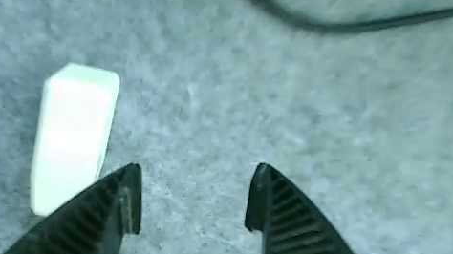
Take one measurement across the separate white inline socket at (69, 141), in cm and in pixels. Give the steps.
Physical size ~ 2.3 cm
Endpoints: (37, 135), (105, 149)
Apparent size = sqrt((105 - 37)**2 + (149 - 135)**2) = 69 px
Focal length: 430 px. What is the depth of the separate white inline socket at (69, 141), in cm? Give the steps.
Distance = focal length * physical size / apparent size = 430 * 2.3 / 69 = 14.3 cm
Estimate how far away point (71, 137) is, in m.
0.145
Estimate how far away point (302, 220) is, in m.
0.101
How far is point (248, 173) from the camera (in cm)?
17.4
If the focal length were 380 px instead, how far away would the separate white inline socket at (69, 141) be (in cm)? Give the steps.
Distance = focal length * physical size / apparent size = 380 * 2.3 / 69 = 12.7 cm
